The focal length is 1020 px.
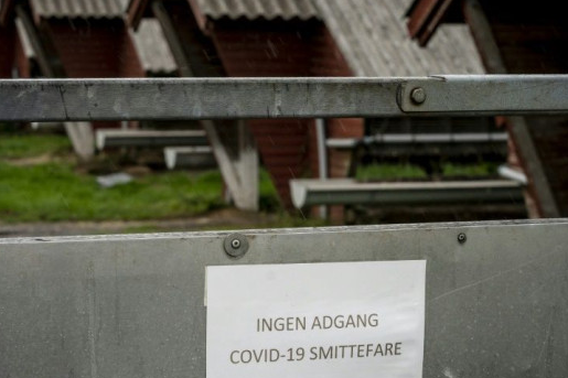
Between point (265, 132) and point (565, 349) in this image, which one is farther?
point (265, 132)

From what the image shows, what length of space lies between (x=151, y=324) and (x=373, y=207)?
385 inches

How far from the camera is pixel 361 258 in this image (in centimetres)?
241

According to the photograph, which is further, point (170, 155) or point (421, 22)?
point (170, 155)

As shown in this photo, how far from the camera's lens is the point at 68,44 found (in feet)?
65.1

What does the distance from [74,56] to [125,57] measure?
1.05 meters

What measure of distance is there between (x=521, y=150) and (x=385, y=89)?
6.45 metres

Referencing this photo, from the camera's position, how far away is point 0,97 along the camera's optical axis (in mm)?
2154

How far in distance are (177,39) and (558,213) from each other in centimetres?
720

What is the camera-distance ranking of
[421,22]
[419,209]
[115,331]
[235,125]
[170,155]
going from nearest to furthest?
[115,331] < [421,22] < [419,209] < [235,125] < [170,155]

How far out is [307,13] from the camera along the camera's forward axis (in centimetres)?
1284

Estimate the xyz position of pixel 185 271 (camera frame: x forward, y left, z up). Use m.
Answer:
(2.32, 0.22, -0.19)

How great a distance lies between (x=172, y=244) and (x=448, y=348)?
0.74m

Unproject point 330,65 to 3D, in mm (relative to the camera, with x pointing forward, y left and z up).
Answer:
(13061, -593, 1583)

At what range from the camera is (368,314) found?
94.2 inches

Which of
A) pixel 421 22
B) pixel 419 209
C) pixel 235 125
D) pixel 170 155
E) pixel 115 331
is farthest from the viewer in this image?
pixel 170 155

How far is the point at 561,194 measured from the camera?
8.68m

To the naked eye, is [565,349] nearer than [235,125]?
Yes

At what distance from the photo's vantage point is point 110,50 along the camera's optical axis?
2044cm

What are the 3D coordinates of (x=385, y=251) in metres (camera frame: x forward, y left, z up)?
(2.44, -0.24, -0.15)

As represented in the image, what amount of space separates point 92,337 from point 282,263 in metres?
0.46

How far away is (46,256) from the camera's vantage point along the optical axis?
2.25 metres

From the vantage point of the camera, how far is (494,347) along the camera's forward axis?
2.56 meters
